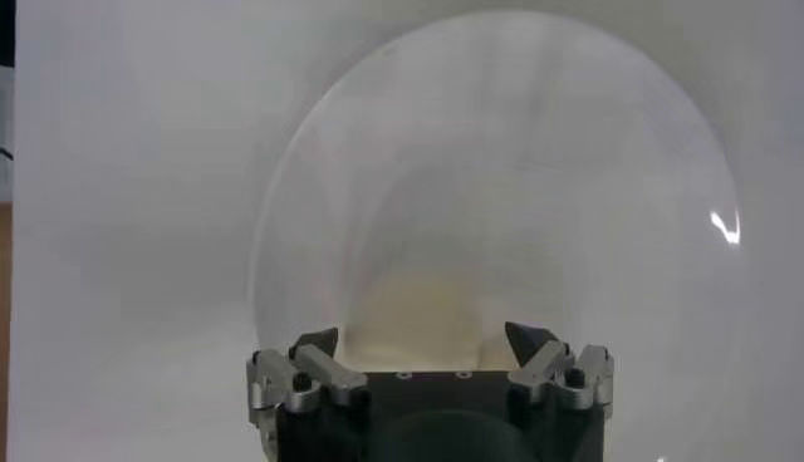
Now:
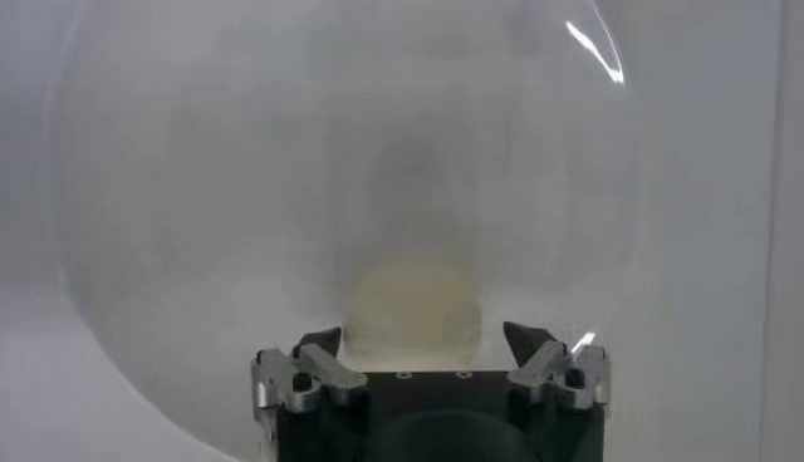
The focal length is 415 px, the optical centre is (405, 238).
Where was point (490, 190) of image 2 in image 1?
[597, 285]
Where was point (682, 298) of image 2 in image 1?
[771, 400]
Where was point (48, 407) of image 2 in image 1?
[211, 442]
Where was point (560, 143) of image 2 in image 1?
[666, 248]
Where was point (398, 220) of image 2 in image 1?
[515, 306]
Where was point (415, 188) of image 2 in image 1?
[532, 280]
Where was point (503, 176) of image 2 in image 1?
[610, 273]
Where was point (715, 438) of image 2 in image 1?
out of view
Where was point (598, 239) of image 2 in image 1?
[694, 338]
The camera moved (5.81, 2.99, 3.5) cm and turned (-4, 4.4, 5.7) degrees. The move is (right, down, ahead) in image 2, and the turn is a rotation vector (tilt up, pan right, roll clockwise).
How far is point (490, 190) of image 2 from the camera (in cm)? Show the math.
Match in image 1: (597, 285)
Lens distortion: small
With the camera's turn undone = (597, 285) rotated by (4, -4.4, -5.7) degrees = (561, 238)
Shift in x = 561 - 490 = 71 px
Pixels from centre = 561 - 405 = 156 px
Depth = (focal length · move right - pixels from centre · move ahead) / shift = (415 · 5.81 - 156 · 3.5) / 71 = (2411.15 - 546) / 71 = 1865.15 / 71 = 26.3 cm
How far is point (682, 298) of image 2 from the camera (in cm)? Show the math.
Match in image 1: (771, 400)
Lens distortion: small
With the camera's turn undone = (771, 400) rotated by (4, -4.4, -5.7) degrees = (723, 326)
Shift in x = 723 - 682 = 41 px
Pixels from centre = 723 - 405 = 318 px
Depth = (focal length · move right - pixels from centre · move ahead) / shift = (415 · 5.81 - 318 · 3.5) / 41 = (2411.15 - 1113) / 41 = 1298.15 / 41 = 31.7 cm
